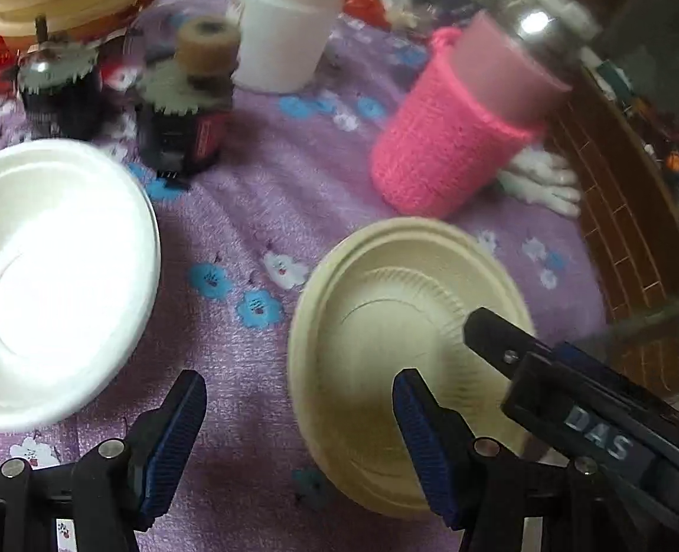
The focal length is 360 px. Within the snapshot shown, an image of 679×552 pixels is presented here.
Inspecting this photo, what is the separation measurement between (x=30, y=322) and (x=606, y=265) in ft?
3.226

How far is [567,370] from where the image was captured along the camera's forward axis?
91mm

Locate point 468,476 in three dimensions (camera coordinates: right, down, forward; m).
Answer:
(0.030, 0.045, 0.070)

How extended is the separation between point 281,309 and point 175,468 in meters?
0.115

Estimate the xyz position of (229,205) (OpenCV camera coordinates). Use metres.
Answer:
(-0.064, -0.042, 0.202)

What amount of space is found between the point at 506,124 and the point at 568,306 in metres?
0.194

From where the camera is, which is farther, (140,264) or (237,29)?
(237,29)

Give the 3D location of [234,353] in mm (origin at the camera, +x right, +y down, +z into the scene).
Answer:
(-50, 37, 167)

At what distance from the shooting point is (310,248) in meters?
0.211

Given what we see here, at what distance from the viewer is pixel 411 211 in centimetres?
25.2

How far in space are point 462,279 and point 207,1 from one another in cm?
37.7

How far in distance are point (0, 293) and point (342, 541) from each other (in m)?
0.213

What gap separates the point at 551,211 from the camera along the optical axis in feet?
1.117

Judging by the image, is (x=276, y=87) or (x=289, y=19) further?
(x=276, y=87)

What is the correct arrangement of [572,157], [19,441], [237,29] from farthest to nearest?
[572,157]
[237,29]
[19,441]

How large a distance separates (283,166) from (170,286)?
11.1cm

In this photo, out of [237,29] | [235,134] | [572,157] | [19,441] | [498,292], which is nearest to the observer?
[19,441]

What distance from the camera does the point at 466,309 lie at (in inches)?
8.58

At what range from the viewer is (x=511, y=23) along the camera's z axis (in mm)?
136

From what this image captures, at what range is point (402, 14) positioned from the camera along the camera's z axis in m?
0.803

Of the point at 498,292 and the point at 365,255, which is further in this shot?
the point at 498,292

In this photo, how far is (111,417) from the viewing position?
0.428 ft

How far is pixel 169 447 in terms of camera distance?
0.074 metres
